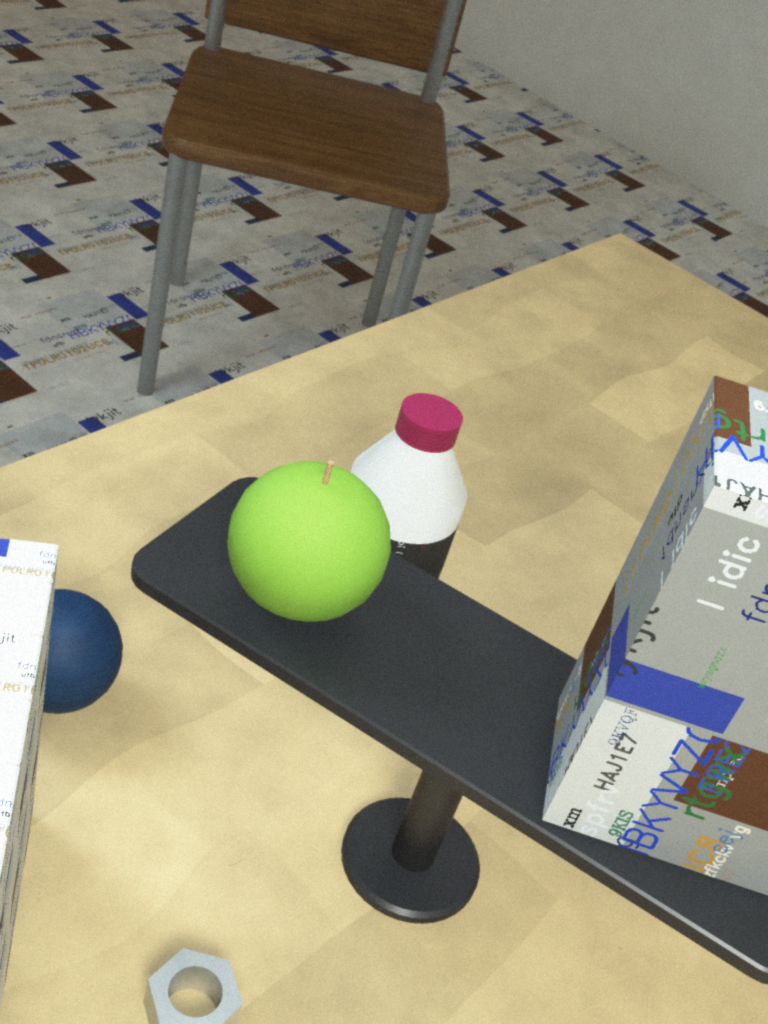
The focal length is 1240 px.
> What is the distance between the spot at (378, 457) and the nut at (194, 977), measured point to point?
~0.25m
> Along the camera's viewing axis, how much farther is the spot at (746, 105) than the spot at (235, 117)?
~1.36m
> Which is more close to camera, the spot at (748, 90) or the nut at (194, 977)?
the nut at (194, 977)
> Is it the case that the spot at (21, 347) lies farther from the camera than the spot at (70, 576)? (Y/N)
Y
